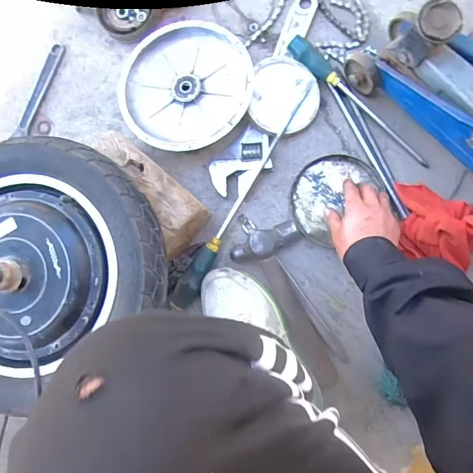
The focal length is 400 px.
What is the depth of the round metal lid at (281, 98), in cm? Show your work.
Edges: (284, 57), (285, 134)
Physical span: about 12.5 cm
Span in the image = sqrt((285 - 284)^2 + (134 - 57)^2) = 77 px
Depth = focal length * physical span / span in the image = 400 * 12.5 / 77 = 64.9 cm
